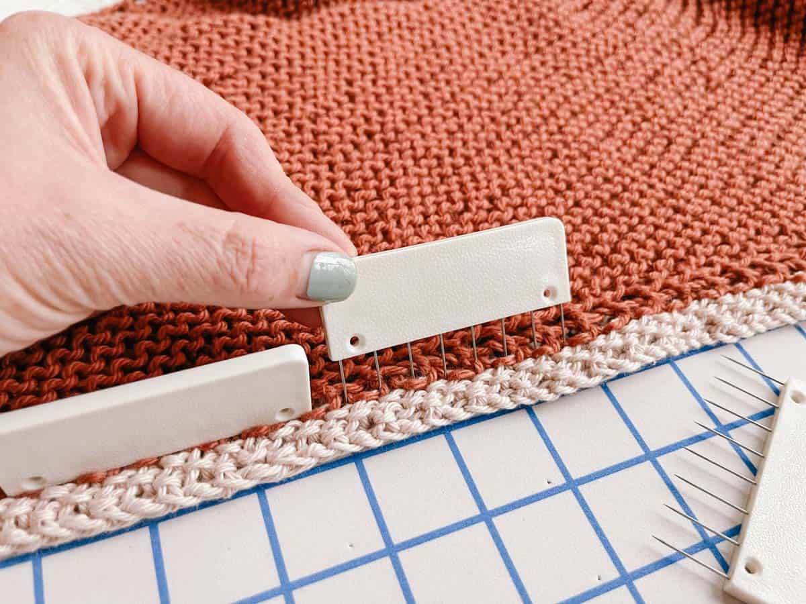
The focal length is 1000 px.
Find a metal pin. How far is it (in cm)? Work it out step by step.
Pixel: (693, 558)
Endpoints: (652, 535), (729, 577)
Size in pixels = sqrt((729 - 652)**2 + (577 - 535)**2) = 88 px
True size ~ 2.2 cm
Depth = focal length * true size / size in pixels = 1000 * 2.2 / 88 = 25.0 cm
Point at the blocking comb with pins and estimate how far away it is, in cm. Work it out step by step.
Pixel: (450, 290)
Endpoints: (324, 326), (563, 251)
Size in pixels = sqrt((563 - 324)**2 + (326 - 251)**2) = 250 px
True size ~ 6.8 cm
Depth = focal length * true size / size in pixels = 1000 * 6.8 / 250 = 27.2 cm
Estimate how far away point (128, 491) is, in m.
0.26
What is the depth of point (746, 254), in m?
0.31
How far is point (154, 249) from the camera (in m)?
0.24
